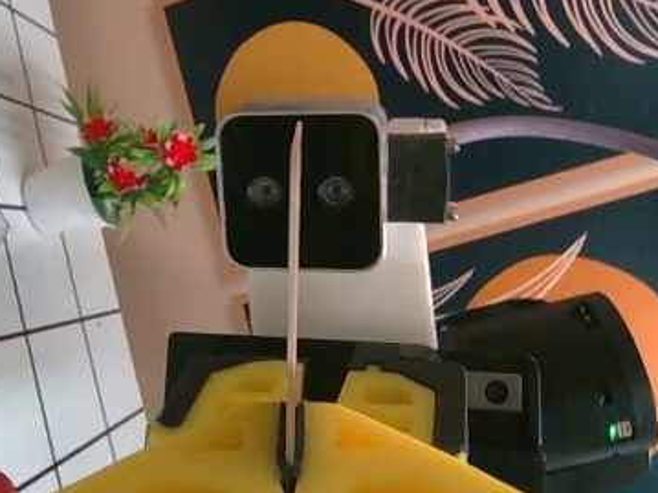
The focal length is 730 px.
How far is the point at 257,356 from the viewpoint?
0.180m

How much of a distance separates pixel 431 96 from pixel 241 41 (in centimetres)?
22.0

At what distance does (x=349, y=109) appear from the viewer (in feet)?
0.575

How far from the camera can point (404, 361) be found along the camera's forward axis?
0.170m

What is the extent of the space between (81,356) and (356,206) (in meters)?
0.511

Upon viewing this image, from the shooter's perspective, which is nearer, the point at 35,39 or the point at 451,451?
the point at 451,451

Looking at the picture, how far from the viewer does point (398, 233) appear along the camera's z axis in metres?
0.192

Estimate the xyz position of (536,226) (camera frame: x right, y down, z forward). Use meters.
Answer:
(0.211, -0.022, 0.758)

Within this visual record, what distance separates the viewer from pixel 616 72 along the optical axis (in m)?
0.756

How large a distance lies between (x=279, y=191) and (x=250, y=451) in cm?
10.3

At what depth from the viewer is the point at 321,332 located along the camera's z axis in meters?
0.202

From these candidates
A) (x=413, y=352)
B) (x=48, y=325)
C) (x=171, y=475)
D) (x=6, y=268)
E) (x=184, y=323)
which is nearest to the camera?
(x=171, y=475)

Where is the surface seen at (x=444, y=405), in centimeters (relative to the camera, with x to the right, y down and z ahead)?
(2.3, 3.2, 15.1)

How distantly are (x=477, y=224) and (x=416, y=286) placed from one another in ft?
1.914

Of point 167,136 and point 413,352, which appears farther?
point 167,136

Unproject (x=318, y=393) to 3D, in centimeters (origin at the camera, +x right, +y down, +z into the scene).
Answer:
(-0.3, 3.6, 18.4)

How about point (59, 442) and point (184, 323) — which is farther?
point (184, 323)

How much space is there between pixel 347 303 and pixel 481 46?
0.634m

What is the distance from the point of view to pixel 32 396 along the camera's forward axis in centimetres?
53.0

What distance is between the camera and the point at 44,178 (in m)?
0.583

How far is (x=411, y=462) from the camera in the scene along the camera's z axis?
0.077m

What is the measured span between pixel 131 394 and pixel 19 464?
0.712 ft

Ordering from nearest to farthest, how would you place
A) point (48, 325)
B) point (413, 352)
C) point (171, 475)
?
point (171, 475) < point (413, 352) < point (48, 325)
